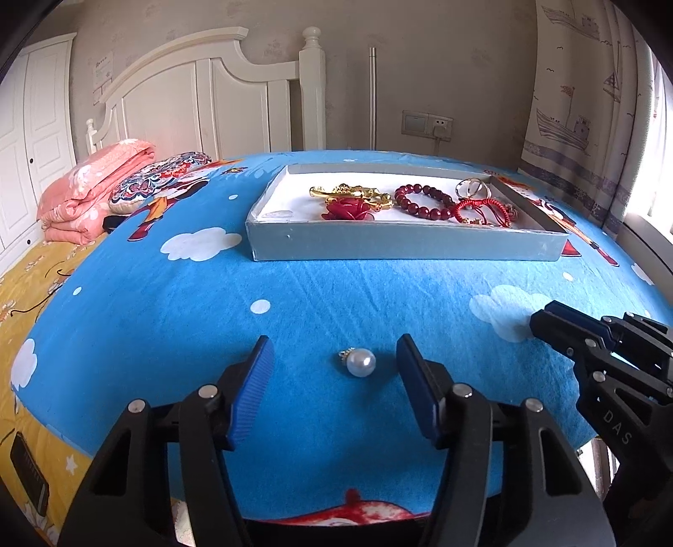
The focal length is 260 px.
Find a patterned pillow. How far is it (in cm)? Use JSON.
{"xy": [127, 196], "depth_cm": 51.9}
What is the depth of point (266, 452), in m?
0.086
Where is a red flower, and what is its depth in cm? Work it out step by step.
Location: (344, 208)
Opposite edges: (327, 208), (370, 209)
Apparent size = √((370 - 327)² + (209 - 208)²) = 43 px
Actual size ≈ 3.8 cm
Depth = focal length · actual size / apparent size = 260 · 3.8 / 43 = 23.0 cm
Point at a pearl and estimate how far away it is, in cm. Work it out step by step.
Location: (361, 361)
Opposite edges: (345, 362), (375, 362)
Apparent size = 375 - 345 = 30 px
Actual size ≈ 1.4 cm
Depth = focal length · actual size / apparent size = 260 · 1.4 / 30 = 12.1 cm
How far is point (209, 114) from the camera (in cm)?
78.1
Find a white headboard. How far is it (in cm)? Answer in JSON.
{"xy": [194, 94], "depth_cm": 72.9}
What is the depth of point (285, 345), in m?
0.132
